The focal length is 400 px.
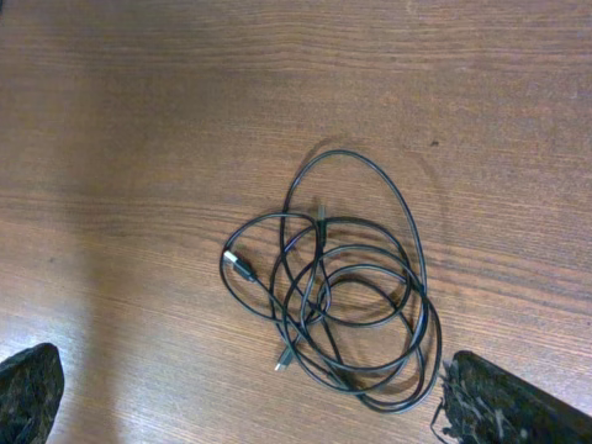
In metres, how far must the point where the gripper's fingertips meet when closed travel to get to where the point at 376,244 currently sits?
0.24

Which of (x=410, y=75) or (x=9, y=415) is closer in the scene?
(x=9, y=415)

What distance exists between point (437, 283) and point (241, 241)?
16.0 cm

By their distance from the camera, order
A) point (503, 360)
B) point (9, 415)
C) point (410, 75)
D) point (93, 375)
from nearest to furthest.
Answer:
point (9, 415) < point (503, 360) < point (410, 75) < point (93, 375)

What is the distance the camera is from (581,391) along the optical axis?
283 mm

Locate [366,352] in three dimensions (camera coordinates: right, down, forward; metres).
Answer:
(0.054, 0.100, 0.315)

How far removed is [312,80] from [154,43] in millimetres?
172

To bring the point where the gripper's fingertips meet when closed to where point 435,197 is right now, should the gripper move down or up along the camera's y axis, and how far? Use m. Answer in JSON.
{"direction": "up", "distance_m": 0.053}

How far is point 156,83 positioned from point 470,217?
30.8 centimetres

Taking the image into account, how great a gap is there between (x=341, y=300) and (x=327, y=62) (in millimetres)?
201

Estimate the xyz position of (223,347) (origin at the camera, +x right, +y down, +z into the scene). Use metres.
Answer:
(-0.063, 0.108, 0.341)

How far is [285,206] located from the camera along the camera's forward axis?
34.1cm

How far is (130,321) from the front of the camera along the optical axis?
364 mm

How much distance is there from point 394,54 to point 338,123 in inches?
2.79

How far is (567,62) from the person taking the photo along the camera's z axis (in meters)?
0.31

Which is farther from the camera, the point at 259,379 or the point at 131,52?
the point at 131,52

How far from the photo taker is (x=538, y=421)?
0.07 meters

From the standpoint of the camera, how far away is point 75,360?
373mm

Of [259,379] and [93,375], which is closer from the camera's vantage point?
[259,379]

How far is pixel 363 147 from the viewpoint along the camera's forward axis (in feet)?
1.09

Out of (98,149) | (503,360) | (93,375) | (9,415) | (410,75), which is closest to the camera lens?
(9,415)

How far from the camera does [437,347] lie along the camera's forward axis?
1.000ft

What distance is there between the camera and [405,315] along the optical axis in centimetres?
31.2

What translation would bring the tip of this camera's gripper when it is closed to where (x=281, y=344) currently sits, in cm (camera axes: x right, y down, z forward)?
(-0.3, 6.6, 23.6)

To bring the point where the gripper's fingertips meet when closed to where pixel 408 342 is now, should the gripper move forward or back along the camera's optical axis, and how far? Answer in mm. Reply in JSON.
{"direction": "forward", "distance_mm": 216}

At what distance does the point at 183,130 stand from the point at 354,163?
164 mm

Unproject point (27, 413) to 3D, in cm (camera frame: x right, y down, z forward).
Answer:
(-5.5, 3.9, 7.6)
